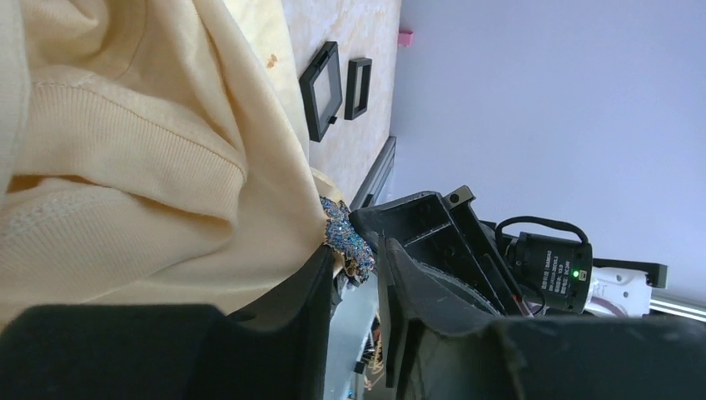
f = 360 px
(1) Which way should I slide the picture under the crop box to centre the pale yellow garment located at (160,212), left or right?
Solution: Right
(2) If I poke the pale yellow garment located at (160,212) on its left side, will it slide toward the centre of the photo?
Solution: Yes
